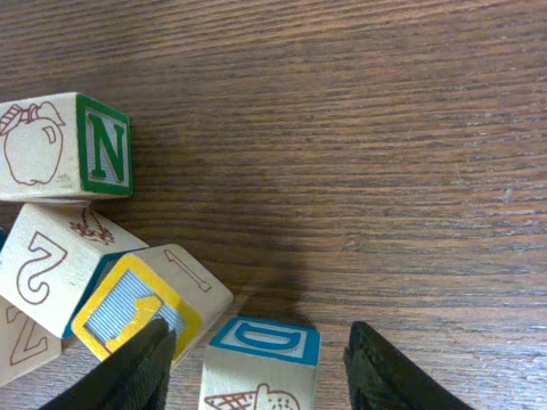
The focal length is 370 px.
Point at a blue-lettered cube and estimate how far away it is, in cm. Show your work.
Pixel: (262, 353)
Endpoints: (205, 361), (316, 373)
Span in pixels = sqrt((316 - 205)^2 + (373 - 361)^2) = 112 px
Real span ≈ 2.9 cm
Depth = focal length * real span / span in pixels = 370 * 2.9 / 112 = 9.6 cm
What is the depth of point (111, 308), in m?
0.101
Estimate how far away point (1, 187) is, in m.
0.111
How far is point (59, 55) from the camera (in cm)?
14.4
